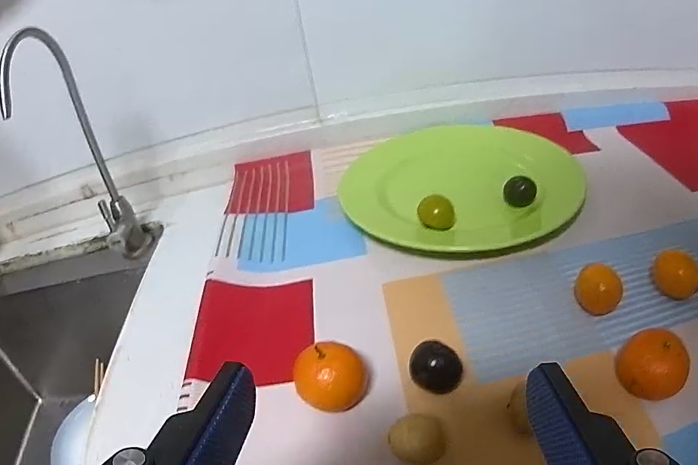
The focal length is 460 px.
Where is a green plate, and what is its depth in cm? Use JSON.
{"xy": [396, 171], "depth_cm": 44.1}
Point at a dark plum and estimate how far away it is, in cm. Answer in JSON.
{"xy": [435, 365], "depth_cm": 23.8}
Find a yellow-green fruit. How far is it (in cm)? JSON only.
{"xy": [435, 213], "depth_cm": 35.1}
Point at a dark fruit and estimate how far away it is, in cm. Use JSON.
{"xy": [518, 190], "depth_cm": 36.2}
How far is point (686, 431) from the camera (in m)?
0.198
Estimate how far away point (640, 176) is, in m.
0.405
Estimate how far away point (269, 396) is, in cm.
25.7
